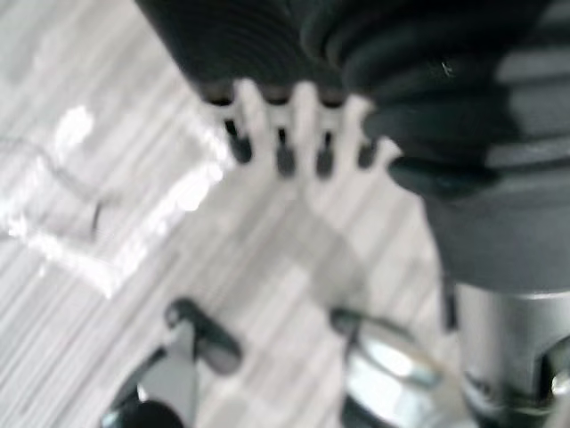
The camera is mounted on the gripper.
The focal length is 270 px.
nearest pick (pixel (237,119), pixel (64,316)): pixel (237,119)
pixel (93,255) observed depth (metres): 0.558
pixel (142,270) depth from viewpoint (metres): 0.562
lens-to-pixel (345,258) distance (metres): 0.581
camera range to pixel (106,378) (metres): 0.541
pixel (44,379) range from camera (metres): 0.534
